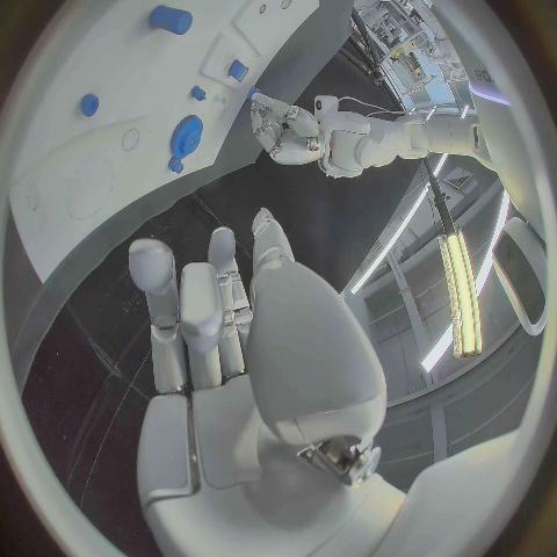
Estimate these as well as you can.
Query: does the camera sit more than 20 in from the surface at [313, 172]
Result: yes
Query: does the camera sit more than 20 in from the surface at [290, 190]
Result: yes
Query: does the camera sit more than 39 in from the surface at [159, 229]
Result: no
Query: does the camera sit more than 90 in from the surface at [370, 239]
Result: no
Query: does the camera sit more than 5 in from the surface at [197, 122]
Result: yes
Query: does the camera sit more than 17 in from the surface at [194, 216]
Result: yes
